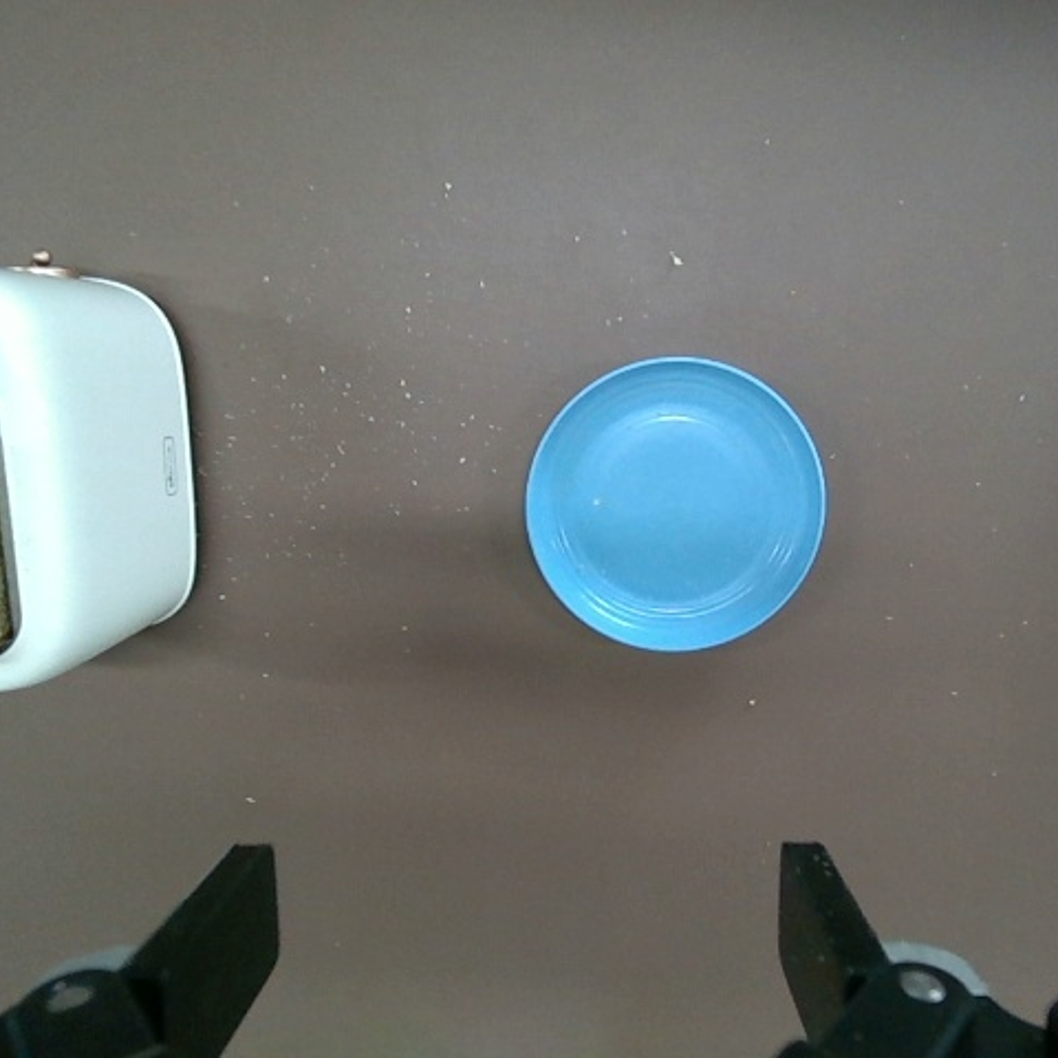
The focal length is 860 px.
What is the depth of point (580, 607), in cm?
58.5
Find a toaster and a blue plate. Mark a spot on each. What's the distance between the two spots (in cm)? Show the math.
Toaster: pixel (40, 351), depth ≈ 42.3 cm
Blue plate: pixel (677, 494), depth ≈ 58.2 cm
Gap in the image plane ≈ 34.1 cm
Depth gap = 58.2 - 42.3 = 15.9 cm
Total distance = sqrt(gap in the image plane^2 + depth gap^2) = sqrt(34.1^2 + 15.9^2) = 37.6 cm
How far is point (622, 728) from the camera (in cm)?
62.5
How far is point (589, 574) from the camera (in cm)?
59.1
